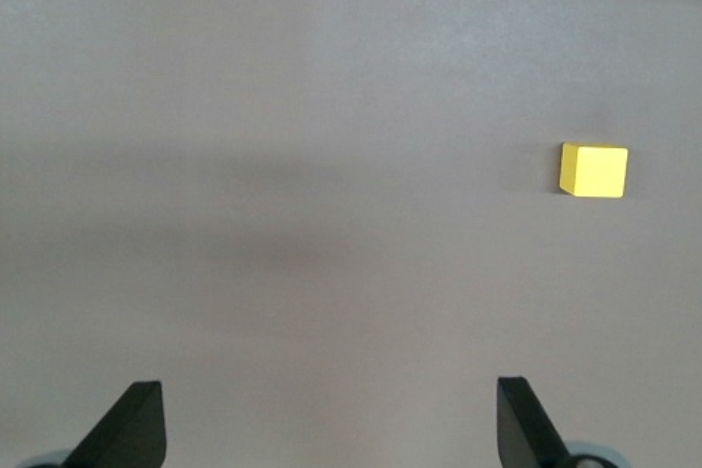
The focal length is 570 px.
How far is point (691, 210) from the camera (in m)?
0.61
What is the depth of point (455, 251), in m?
0.62
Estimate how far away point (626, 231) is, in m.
0.62
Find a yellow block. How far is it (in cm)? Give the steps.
Position in the image: (591, 166)
Endpoints: (562, 168), (625, 173)
Size in the image = sqrt((625 - 562)^2 + (173 - 168)^2) = 63 px
Physical size ≈ 6.0 cm
Distance from the camera = focal length * physical size / size in the image = 570 * 6.0 / 63 = 54.3 cm
